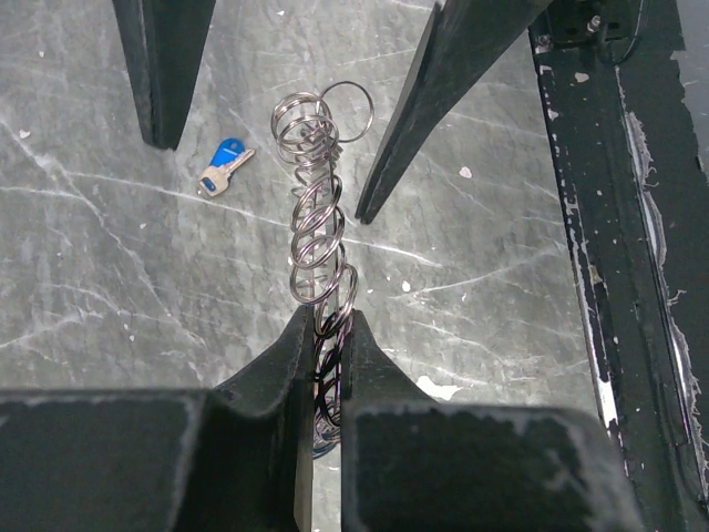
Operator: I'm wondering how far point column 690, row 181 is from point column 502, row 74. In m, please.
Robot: About 0.174 m
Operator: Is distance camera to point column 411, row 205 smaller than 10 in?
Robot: No
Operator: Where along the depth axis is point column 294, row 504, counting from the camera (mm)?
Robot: About 87 mm
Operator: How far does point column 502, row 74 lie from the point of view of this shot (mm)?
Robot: About 368 mm
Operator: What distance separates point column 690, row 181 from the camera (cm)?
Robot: About 34.4 cm
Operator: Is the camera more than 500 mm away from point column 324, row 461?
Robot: No
